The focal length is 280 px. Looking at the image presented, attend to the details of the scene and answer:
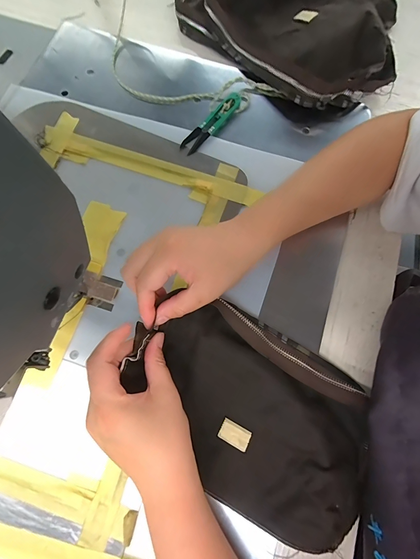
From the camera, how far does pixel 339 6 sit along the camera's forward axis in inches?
14.61

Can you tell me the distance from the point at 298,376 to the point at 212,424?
0.095 meters

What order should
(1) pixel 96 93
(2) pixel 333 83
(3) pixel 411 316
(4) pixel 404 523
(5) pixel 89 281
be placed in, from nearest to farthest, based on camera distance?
(4) pixel 404 523 < (3) pixel 411 316 < (5) pixel 89 281 < (2) pixel 333 83 < (1) pixel 96 93

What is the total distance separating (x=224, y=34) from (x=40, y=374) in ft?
1.612

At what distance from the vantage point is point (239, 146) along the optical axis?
0.356 meters

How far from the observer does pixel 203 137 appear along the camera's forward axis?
34.8cm

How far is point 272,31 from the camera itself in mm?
395

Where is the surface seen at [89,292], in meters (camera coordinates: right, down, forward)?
(-0.127, 0.014, 0.295)

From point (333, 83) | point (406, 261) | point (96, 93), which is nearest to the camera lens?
point (333, 83)

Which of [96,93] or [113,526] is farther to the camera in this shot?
[96,93]

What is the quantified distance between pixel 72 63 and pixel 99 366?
0.421m

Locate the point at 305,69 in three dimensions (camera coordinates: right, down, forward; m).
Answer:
(0.115, -0.253, 0.335)

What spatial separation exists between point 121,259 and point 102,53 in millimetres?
312

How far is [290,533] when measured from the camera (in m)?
0.237

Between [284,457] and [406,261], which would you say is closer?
[284,457]

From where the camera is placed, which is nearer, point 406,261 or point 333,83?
point 333,83

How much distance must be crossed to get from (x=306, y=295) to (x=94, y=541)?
402mm

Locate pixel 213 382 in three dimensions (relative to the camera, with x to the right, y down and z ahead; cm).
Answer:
(0.4, 9.8, 26.5)

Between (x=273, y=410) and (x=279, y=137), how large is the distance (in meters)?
0.318

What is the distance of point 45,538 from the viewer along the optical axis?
0.238 meters

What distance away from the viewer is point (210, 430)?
0.261m

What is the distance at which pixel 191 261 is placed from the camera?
22.3cm

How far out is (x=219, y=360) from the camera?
263mm
